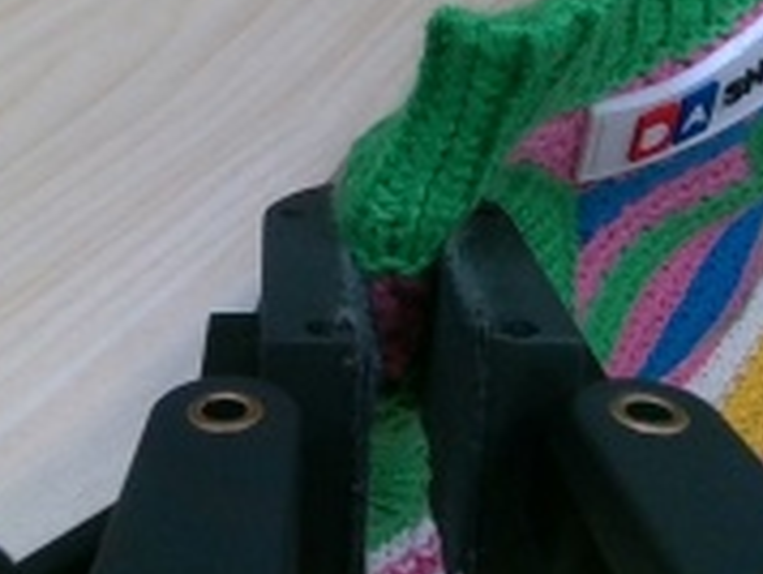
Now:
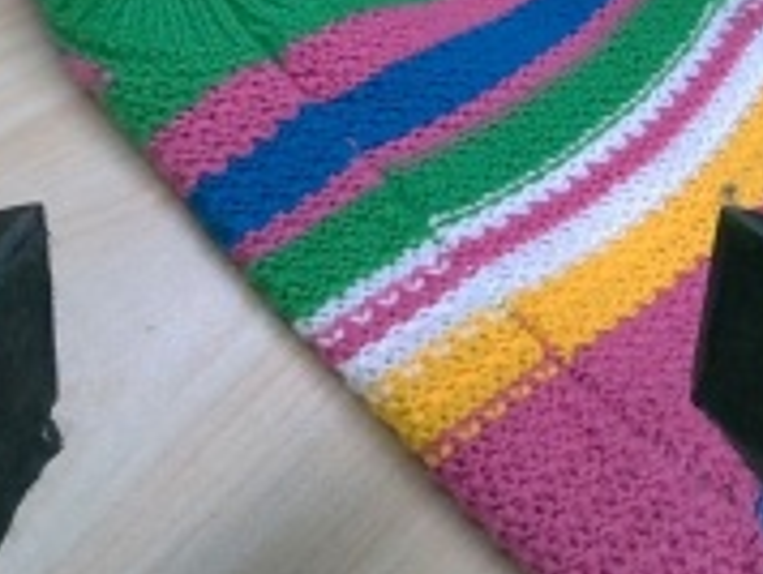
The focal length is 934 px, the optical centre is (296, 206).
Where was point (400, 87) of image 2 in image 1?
hidden
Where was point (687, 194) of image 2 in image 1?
hidden
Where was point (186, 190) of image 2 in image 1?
hidden
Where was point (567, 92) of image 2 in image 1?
hidden
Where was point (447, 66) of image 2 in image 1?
hidden
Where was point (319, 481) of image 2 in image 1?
out of view
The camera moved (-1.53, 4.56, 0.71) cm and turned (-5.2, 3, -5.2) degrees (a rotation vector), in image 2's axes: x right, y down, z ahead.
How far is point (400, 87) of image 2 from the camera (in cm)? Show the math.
Match in image 1: hidden, so can't triangulate
Estimated depth ≈ 18.5 cm
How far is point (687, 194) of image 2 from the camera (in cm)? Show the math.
Match in image 1: hidden, so can't triangulate
Estimated depth ≈ 18.8 cm
